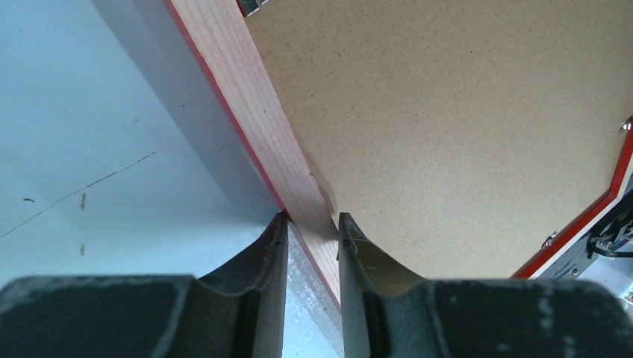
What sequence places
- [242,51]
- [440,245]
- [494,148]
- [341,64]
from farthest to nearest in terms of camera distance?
[440,245]
[494,148]
[341,64]
[242,51]

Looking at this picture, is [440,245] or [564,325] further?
[440,245]

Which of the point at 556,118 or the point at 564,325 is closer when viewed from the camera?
the point at 564,325

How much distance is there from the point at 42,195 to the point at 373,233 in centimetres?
14.8

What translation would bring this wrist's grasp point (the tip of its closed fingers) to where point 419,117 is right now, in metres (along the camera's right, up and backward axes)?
(0.053, 0.051, -0.014)

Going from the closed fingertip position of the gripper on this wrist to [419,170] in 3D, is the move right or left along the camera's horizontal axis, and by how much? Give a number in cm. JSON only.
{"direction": "right", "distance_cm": 5.8}

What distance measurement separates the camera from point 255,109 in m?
0.11

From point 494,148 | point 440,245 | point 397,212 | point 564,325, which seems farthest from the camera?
point 440,245

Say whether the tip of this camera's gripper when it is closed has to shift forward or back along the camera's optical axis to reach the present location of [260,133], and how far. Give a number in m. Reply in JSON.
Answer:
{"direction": "back", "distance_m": 0.032}

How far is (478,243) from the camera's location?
259mm

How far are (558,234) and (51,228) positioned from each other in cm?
41.8

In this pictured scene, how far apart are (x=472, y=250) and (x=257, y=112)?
0.723 feet

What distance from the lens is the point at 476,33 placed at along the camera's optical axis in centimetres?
15.7

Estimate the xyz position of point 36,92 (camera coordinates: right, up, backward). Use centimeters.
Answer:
(-7.9, 2.4, -8.9)

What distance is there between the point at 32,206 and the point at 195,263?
0.196 feet

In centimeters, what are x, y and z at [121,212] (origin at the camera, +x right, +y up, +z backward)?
(-7.0, -1.2, -11.4)

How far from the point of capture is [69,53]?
8.9 cm

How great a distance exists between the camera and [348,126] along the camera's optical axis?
143 millimetres

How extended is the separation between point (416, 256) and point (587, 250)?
0.39 metres

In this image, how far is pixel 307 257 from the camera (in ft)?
0.30

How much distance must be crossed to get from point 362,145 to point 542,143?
0.555ft

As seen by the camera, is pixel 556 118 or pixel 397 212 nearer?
pixel 397 212

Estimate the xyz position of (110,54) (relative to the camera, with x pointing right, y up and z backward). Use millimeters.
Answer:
(-61, 36, -93)

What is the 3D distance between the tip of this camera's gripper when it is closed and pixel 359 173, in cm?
3.2

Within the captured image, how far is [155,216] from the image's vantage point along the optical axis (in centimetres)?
12.0

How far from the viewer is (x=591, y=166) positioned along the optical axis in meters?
0.30

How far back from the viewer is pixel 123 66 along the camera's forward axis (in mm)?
95
